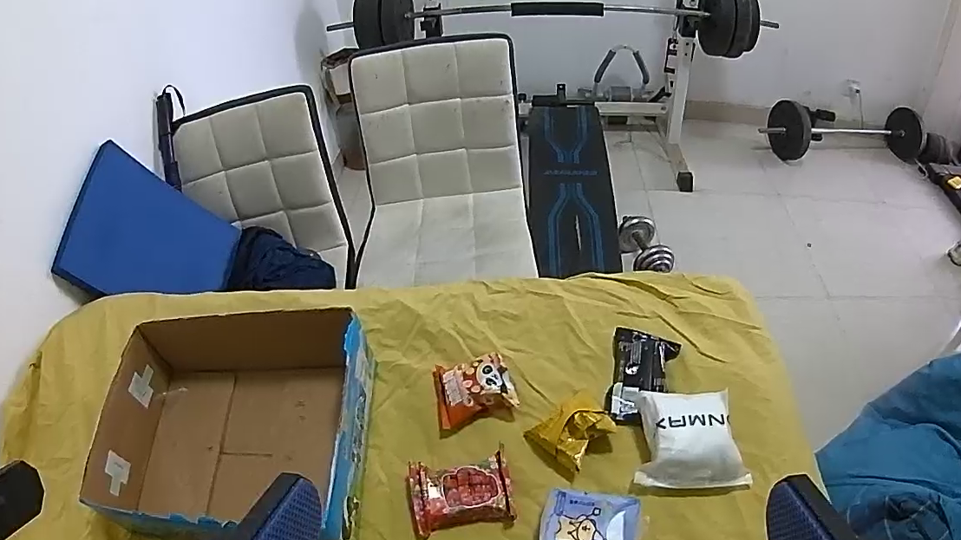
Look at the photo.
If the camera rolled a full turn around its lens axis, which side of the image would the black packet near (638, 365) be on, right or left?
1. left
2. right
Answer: 2. right
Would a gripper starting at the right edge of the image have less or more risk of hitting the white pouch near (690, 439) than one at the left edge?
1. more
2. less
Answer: 1. more
